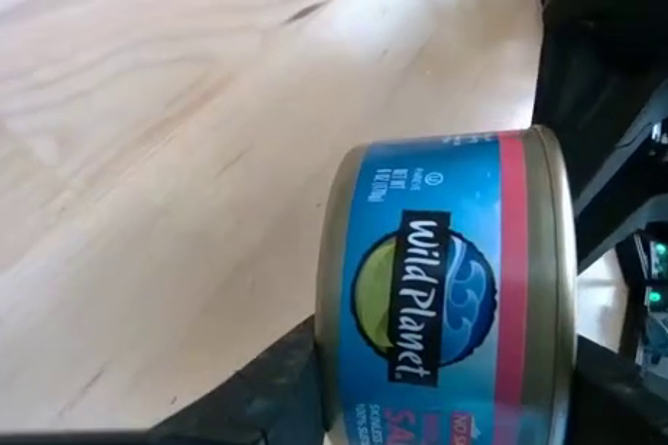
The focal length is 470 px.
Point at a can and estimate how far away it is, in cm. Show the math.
Position in the image: (447, 272)
Opposite edges: (317, 310), (573, 310)
Apparent size = 573 - 317 = 256 px
Physical size ≈ 4.4 cm
Depth = focal length · physical size / apparent size = 470 · 4.4 / 256 = 8.1 cm
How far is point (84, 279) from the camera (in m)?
0.131
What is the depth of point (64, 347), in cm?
12.6
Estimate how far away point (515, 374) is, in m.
0.078
